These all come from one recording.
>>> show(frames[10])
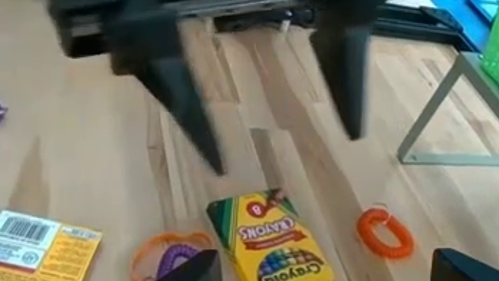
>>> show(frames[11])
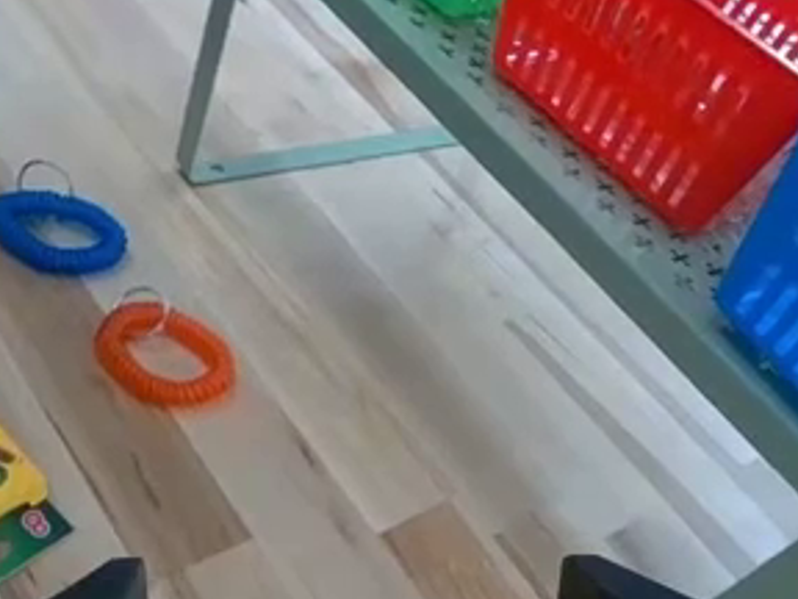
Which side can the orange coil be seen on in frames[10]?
right
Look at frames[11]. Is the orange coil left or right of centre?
left
